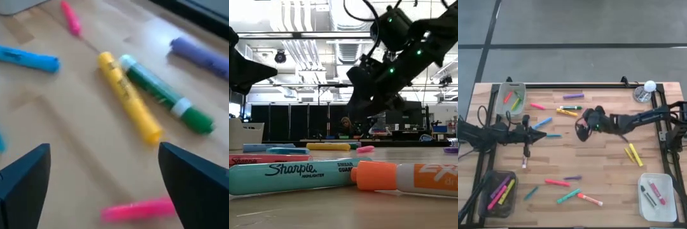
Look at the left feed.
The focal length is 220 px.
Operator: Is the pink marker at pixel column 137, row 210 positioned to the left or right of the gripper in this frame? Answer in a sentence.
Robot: From the hand's current position, the pink marker at pixel column 137, row 210 is to the right.
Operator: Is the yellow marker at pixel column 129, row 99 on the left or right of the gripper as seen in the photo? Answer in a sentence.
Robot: Relative to my fingers, the yellow marker at pixel column 129, row 99 is on my right.
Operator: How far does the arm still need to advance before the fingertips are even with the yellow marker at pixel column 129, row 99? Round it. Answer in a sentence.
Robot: Only counting the approach direction, the yellow marker at pixel column 129, row 99 is forward of the fingertip plane by 11cm.
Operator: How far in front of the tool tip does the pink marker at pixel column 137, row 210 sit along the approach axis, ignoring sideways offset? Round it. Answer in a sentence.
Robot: Only counting the approach direction, the pink marker at pixel column 137, row 210 is forward of the fingertip plane by 3cm.
